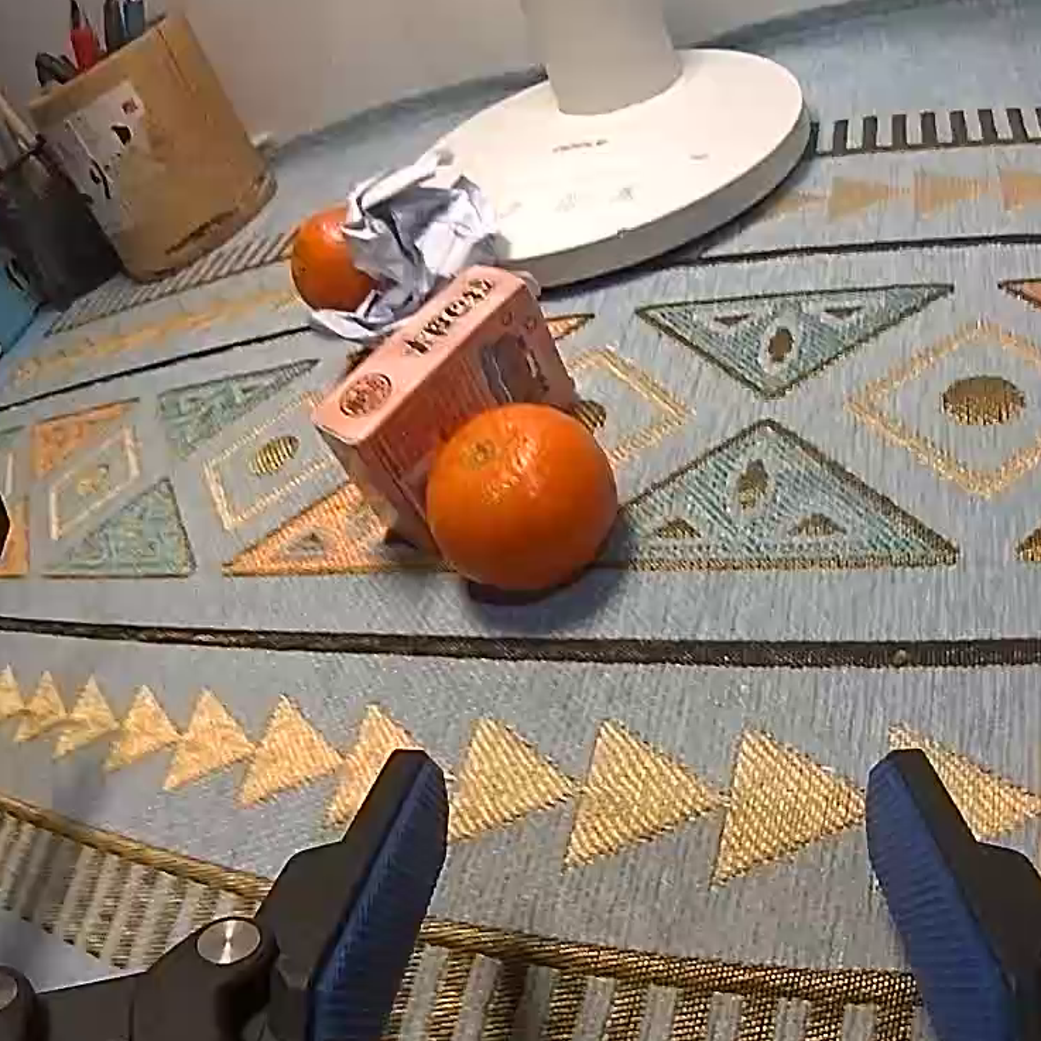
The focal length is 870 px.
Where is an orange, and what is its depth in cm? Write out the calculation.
Location: (517, 483)
Edge pixels: (427, 497), (616, 497)
Span in the image = 616 − 427 = 189 px
True span ≈ 3.8 cm
Distance = focal length × true span ÷ span in the image = 870 × 3.8 ÷ 189 = 17.5 cm
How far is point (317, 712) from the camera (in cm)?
18.2
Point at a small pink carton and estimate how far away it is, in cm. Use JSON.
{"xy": [479, 343], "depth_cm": 18.8}
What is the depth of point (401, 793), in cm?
10.7
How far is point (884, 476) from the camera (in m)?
0.180
